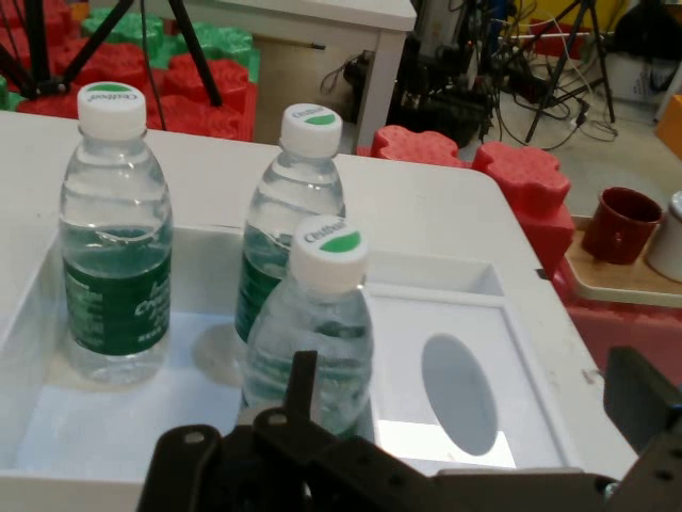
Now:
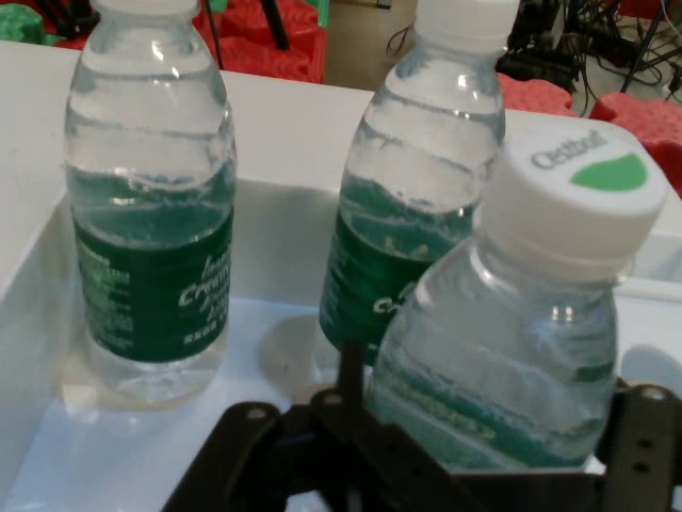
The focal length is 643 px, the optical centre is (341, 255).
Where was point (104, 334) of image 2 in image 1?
[83, 336]
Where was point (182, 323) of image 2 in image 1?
[137, 327]
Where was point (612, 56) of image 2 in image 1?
[526, 92]
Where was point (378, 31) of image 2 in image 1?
[313, 70]
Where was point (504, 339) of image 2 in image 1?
[306, 318]
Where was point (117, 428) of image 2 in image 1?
[91, 404]
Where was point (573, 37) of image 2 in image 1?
[487, 79]
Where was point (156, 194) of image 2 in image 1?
[119, 243]
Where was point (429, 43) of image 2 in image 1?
[291, 152]
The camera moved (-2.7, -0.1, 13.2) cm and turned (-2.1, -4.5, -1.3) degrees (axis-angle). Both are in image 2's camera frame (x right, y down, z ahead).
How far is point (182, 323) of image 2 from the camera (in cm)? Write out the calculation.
Match in image 1: (137, 327)
Lens distortion: small
With the camera's turn undone = (137, 327) rotated by (2.1, 4.5, 1.3) degrees = (191, 298)
Shift in y = 298 - 323 = -25 px
Pixels from centre = 298 - 255 = 43 px
Depth = (focal length × move down - pixels from centre × move ahead) / shift = (643 × (-0.1) - 43 × 13.2) / (-25) = (-64.3 - 567.6) / (-25) = -631.9 / (-25) = 25.3 cm
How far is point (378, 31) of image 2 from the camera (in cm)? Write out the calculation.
Match in image 1: (313, 70)
Lens distortion: small
With the camera's turn undone = (313, 70) rotated by (2.1, 4.5, 1.3) degrees = (368, 44)
Shift in y = 44 - 31 = 13 px
Pixels from centre = 44 - 255 = -211 px
Depth = (focal length × move down - pixels from centre × move ahead) / shift = (643 × (-0.1) - (-211) × 13.2) / 13 = (-64.3 - (-2785.2)) / 13 = 2720.9 / 13 = 209.3 cm
